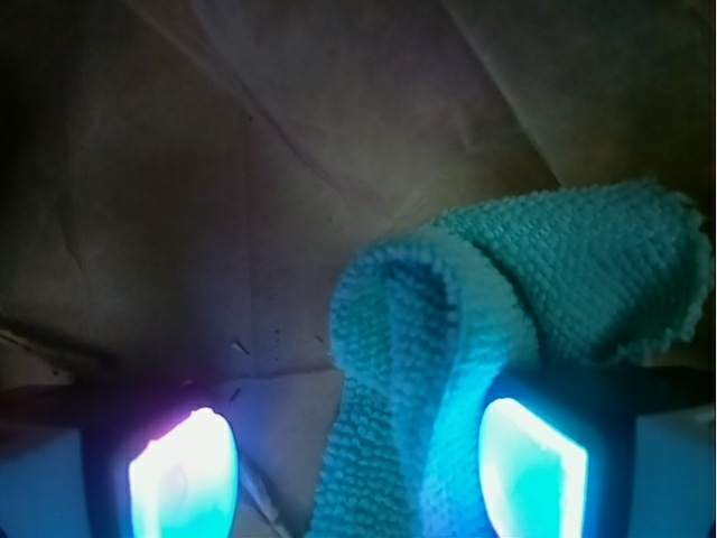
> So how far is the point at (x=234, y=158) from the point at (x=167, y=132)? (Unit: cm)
1.4
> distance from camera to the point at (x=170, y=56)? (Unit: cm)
7.0
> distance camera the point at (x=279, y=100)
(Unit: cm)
7.2
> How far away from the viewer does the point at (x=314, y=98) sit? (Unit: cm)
7.1
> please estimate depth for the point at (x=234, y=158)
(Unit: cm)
7.3
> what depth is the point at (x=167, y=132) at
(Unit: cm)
7.2
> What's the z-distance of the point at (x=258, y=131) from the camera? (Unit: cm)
7.3
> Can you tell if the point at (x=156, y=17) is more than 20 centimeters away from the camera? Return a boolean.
false
